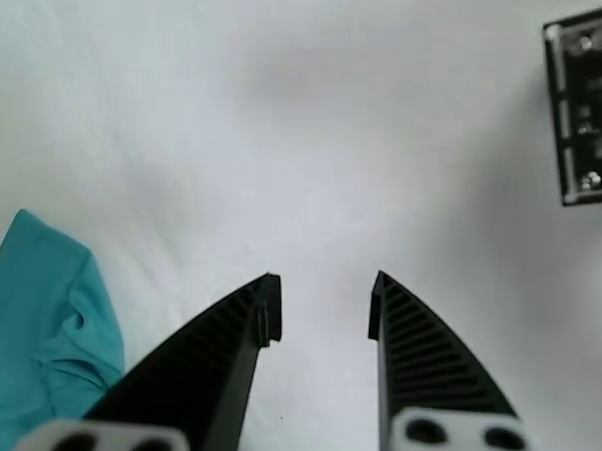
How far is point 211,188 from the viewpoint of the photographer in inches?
8.84

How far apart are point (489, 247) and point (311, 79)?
0.117 meters

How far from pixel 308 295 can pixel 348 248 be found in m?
0.033

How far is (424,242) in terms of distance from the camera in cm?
22.4

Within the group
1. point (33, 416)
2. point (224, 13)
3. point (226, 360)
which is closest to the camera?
point (226, 360)

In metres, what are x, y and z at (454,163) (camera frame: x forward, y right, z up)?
(0.213, 0.071, 0.029)

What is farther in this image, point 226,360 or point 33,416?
point 33,416

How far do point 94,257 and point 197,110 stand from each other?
0.313 feet

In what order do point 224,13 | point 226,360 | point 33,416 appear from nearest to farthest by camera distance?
point 226,360, point 224,13, point 33,416

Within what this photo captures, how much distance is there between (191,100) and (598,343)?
0.760 feet

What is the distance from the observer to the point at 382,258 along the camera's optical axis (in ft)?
0.748

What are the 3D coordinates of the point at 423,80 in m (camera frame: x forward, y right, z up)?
(0.204, 0.055, 0.065)

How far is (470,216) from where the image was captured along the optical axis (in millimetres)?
219

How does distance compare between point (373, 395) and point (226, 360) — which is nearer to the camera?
point (226, 360)

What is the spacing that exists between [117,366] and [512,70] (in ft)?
0.808

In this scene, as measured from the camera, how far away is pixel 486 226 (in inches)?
8.67

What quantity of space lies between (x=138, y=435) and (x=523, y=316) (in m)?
0.208

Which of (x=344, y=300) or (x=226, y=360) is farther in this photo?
(x=344, y=300)

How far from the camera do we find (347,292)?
0.768 ft

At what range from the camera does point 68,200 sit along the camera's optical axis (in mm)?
232

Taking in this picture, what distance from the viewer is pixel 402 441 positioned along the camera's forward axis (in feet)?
0.243

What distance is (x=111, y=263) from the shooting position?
238 millimetres

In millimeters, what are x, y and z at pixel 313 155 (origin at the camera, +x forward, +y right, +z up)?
(217, 6, 33)
